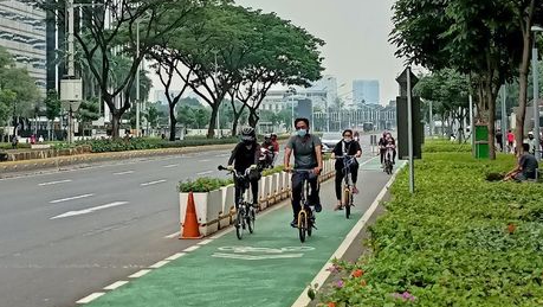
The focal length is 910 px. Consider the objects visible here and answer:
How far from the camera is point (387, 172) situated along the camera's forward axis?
1464 inches

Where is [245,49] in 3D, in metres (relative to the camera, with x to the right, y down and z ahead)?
(-2.11, -8.42, 73.38)

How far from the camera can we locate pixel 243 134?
15147mm

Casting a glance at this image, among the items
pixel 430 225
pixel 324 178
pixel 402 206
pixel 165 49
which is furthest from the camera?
pixel 165 49

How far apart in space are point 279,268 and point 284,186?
11.9 metres

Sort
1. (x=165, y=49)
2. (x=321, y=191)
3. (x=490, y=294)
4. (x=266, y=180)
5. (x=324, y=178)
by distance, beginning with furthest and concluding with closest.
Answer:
(x=165, y=49)
(x=324, y=178)
(x=321, y=191)
(x=266, y=180)
(x=490, y=294)

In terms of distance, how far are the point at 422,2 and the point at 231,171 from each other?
12.2 metres

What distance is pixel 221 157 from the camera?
187ft

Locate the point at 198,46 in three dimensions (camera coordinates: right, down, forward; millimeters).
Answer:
(-5223, -7581, 64501)

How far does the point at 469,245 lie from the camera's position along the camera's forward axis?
26.9ft

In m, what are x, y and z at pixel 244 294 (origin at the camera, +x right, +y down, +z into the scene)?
(-0.29, 1.52, 9.83)

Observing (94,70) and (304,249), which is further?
(94,70)

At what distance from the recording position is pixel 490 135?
30.7 meters

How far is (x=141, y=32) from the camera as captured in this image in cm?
6975

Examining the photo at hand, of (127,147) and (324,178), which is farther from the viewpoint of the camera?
(127,147)

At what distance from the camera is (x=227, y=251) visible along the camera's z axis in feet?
43.6

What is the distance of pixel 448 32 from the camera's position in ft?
80.8

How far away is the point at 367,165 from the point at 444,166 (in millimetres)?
21439

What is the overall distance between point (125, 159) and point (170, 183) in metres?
22.7

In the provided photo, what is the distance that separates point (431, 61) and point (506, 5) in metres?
8.49

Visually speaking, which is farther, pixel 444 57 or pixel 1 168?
pixel 1 168

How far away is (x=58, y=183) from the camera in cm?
3145

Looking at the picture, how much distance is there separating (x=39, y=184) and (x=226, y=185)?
1553 centimetres
